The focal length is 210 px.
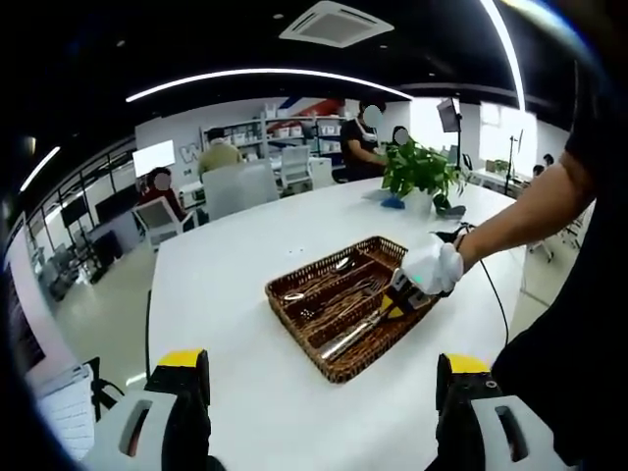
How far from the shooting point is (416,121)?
14.845ft

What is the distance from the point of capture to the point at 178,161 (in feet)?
11.947

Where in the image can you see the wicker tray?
(345, 304)

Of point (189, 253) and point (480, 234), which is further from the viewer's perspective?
point (189, 253)

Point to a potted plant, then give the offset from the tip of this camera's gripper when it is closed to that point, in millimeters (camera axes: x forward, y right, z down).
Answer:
(422,177), offset (587, 378, -355)

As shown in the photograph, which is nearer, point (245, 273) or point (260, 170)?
point (245, 273)

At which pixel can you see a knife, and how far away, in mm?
(355,330), 364 mm

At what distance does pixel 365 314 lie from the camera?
1.287ft

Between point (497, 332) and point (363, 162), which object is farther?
point (363, 162)

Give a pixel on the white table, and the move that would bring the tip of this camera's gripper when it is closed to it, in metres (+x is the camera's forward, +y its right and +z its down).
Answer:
(226,294), offset (0.356, -0.254, 0.051)

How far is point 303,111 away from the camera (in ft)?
15.170

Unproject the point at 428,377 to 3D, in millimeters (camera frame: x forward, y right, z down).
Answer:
(270, 168, 202)

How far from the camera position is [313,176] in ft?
9.582

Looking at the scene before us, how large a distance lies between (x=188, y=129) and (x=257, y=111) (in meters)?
1.782

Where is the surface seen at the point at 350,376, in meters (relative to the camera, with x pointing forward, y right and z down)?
(0.284, 0.038, 0.189)

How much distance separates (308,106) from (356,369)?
6091mm

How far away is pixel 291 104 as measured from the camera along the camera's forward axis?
439.6 centimetres

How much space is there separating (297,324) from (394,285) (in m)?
0.200

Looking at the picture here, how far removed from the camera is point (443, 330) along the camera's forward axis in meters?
0.346

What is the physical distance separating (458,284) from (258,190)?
3.680 ft

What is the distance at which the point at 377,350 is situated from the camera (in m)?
0.298
